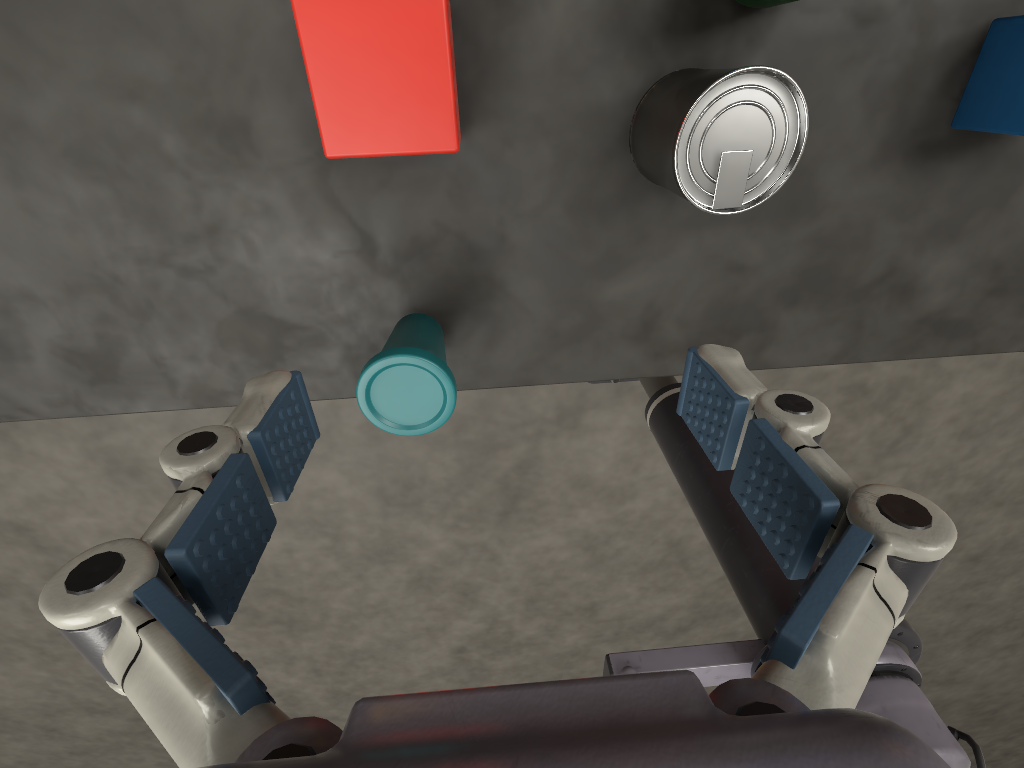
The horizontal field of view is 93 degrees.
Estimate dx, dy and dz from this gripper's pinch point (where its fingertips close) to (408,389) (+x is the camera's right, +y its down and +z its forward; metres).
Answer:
(-0.051, 0.001, 0.115)

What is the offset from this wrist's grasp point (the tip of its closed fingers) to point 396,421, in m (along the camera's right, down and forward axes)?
(-0.059, 0.019, 0.125)

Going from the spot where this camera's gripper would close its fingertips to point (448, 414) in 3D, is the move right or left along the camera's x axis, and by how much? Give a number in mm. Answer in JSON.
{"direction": "left", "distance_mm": 31}

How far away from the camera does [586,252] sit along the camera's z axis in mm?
297

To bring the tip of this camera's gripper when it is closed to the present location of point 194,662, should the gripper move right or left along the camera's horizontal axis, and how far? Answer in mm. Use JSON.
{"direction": "left", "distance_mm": 39}

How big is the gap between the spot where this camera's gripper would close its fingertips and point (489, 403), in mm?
1246

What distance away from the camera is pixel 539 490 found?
158.2 centimetres

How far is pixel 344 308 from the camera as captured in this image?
305 mm

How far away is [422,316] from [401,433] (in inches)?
3.12

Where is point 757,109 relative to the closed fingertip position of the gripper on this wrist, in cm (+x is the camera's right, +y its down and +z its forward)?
(10.7, -11.7, 6.3)

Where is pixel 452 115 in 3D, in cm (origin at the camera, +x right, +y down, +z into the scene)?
(-2.6, -11.6, 20.9)

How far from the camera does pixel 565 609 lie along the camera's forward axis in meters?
1.948

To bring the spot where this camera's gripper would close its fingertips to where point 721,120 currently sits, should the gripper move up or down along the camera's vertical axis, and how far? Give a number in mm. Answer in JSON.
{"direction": "up", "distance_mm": 113}

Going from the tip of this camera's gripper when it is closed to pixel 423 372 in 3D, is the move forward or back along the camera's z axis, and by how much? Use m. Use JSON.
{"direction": "forward", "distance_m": 0.110}

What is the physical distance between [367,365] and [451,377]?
0.043m

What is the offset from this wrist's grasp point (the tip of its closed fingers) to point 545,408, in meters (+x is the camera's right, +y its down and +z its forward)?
(0.101, 0.070, 1.267)

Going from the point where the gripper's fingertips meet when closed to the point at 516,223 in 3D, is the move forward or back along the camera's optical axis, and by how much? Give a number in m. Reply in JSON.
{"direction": "forward", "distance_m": 0.145}

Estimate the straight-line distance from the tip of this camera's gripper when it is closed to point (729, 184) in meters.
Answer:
0.155

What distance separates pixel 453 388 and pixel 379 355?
41 millimetres

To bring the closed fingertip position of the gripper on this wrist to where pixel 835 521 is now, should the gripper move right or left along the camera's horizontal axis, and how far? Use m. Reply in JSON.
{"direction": "right", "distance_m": 0.067}
